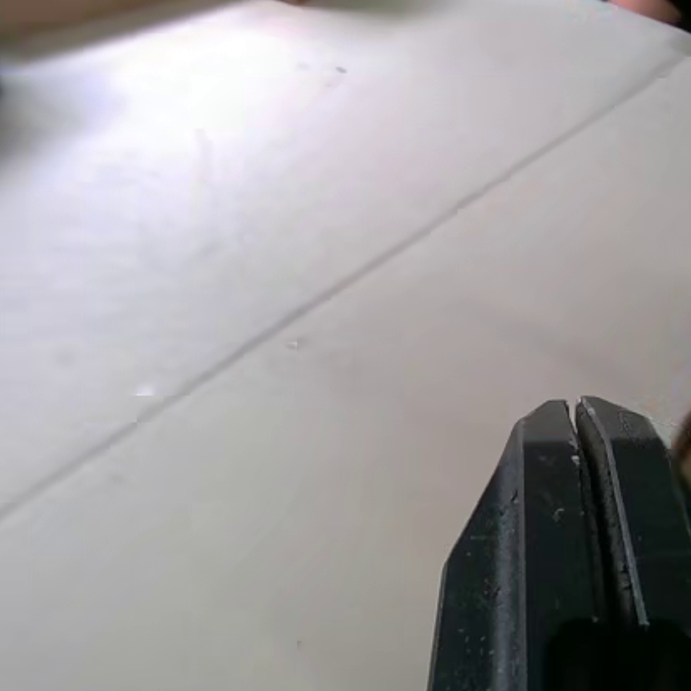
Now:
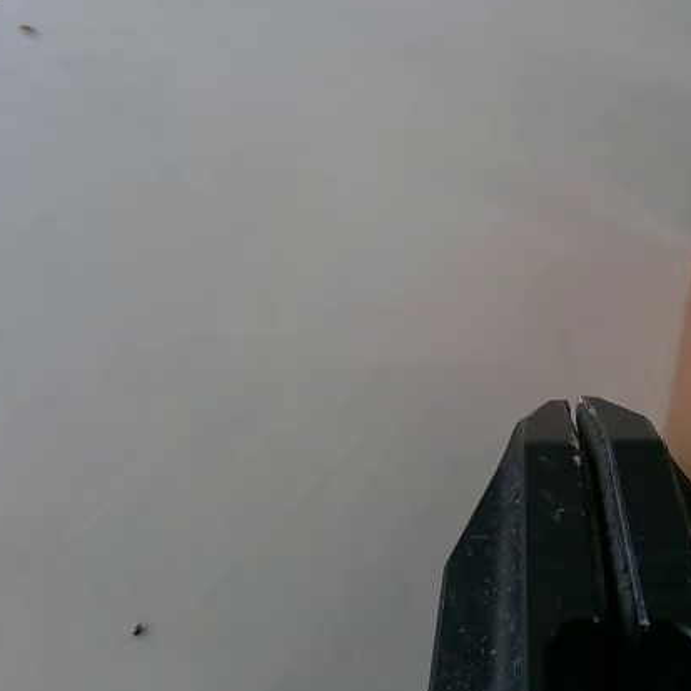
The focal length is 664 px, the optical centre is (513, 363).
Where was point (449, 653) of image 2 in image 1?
on the gripper
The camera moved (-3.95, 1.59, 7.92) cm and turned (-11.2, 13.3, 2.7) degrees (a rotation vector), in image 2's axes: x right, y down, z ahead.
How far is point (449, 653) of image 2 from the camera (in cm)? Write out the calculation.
Same point in image 1: it moves with the camera, so can't triangulate
Depth by eye ≈ 5.8 cm
